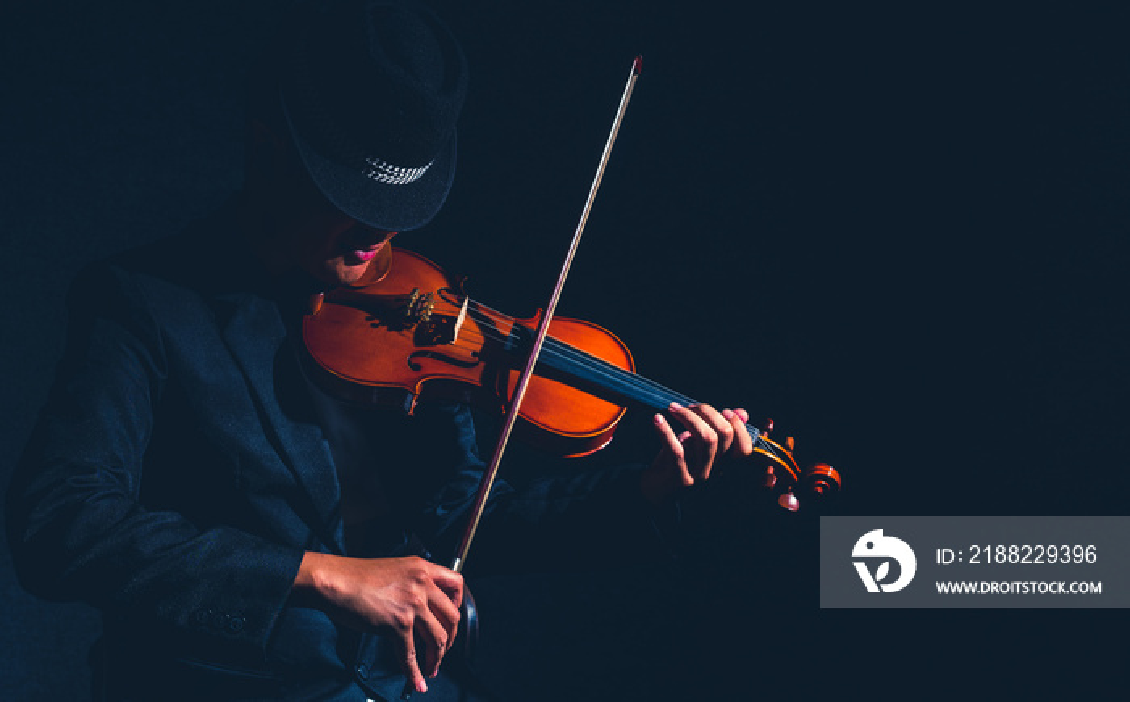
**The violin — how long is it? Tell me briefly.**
It's 67.4 cm long.

